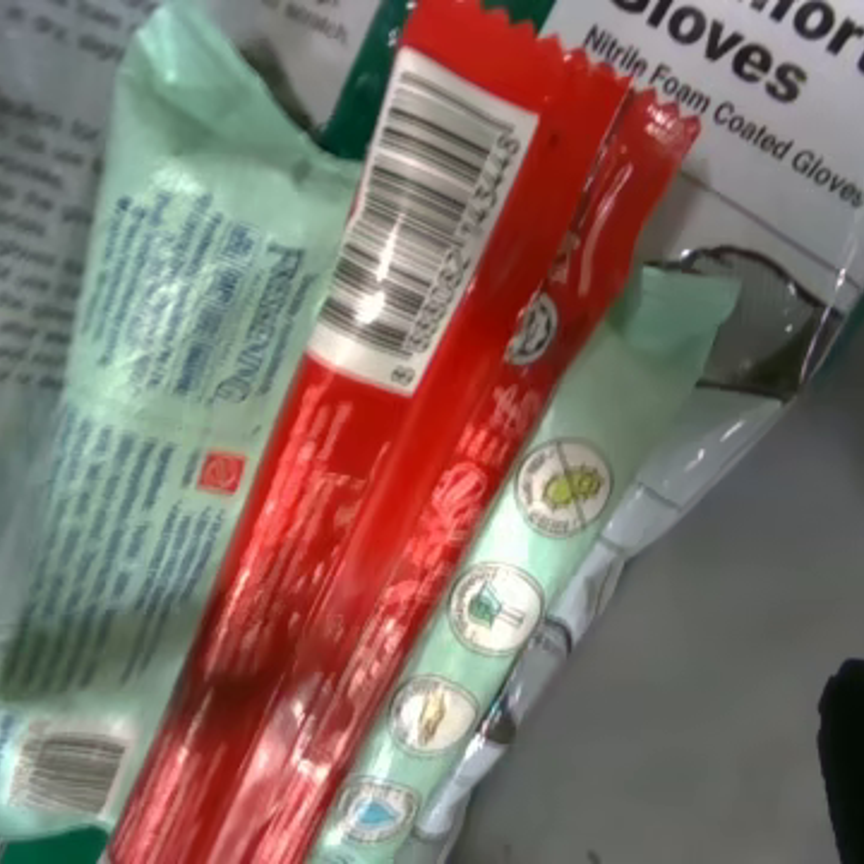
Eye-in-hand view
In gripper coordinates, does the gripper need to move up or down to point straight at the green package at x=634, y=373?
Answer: up
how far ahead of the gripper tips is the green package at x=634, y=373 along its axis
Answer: around 2.0 cm
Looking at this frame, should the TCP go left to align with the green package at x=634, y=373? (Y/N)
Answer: N
